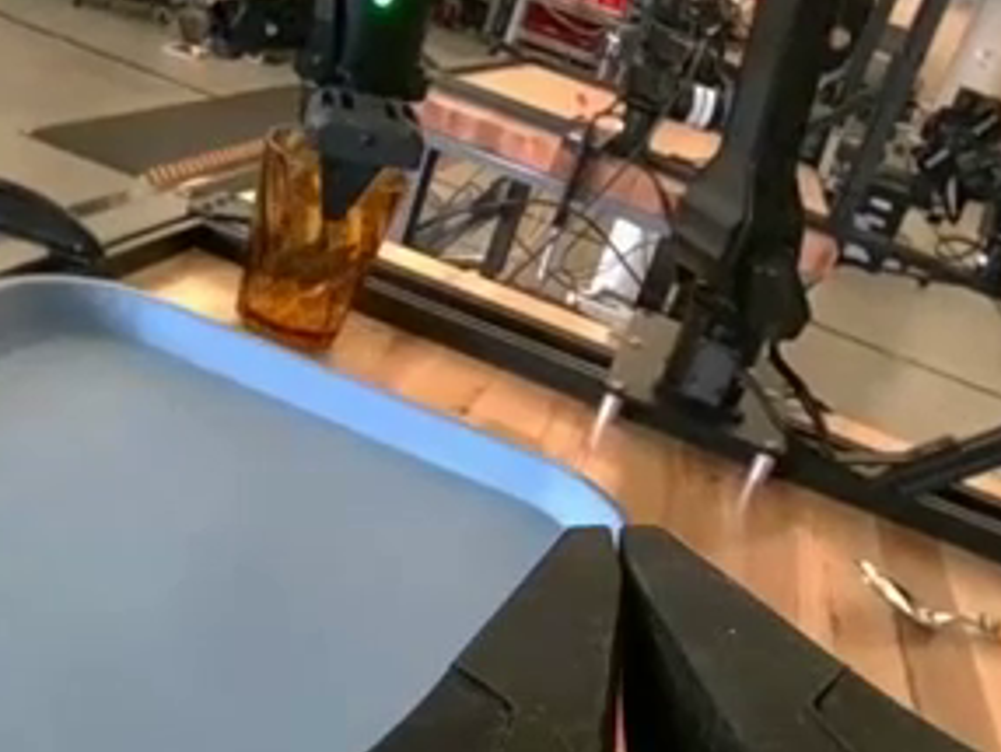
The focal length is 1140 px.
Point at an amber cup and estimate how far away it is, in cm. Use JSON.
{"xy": [316, 250], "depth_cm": 67.2}
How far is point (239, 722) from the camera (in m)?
0.38
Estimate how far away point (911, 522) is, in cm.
75.3
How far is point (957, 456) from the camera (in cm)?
74.2
